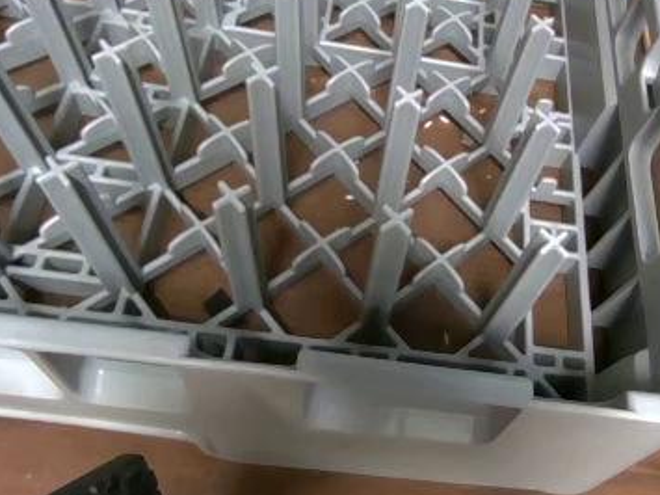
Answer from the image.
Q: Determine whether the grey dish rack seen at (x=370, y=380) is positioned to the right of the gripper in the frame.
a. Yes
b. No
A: b
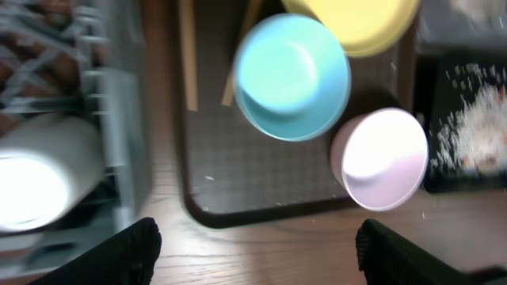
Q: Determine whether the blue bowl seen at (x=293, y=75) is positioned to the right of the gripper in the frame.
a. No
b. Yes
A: b
